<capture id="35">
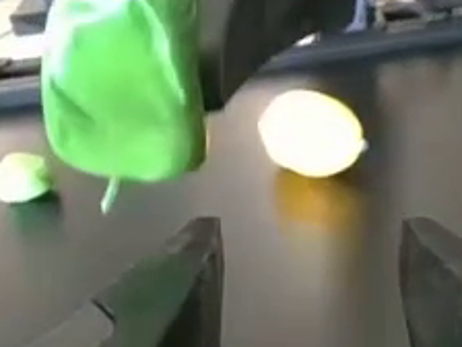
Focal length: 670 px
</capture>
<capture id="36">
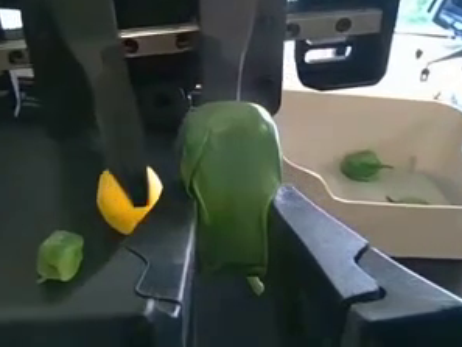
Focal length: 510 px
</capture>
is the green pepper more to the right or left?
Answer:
left
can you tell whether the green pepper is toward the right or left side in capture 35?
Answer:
left
